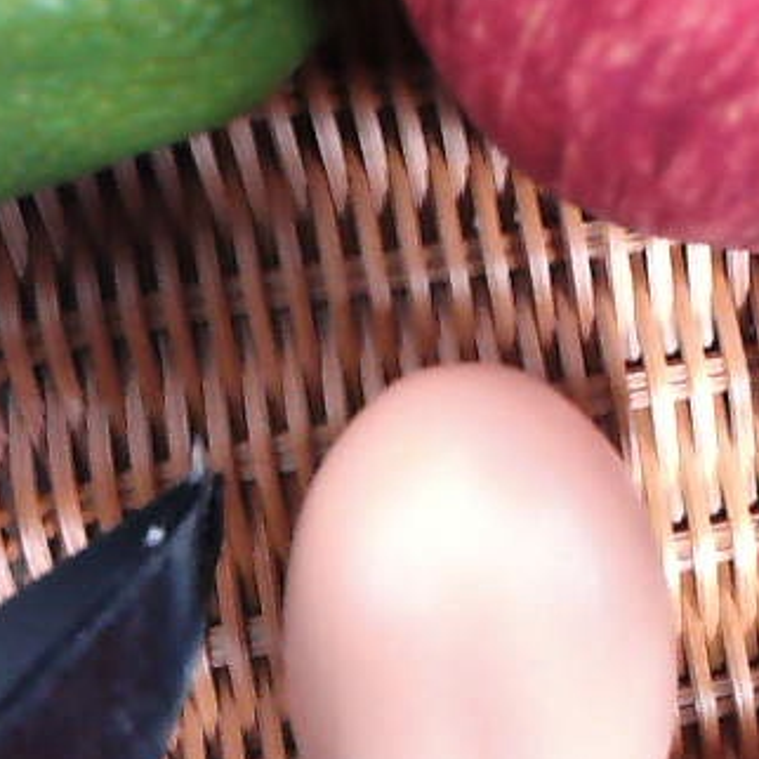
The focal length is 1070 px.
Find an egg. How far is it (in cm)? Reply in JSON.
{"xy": [472, 599], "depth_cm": 10.3}
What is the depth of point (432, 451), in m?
0.109
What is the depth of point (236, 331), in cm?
14.1
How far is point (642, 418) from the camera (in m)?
0.143
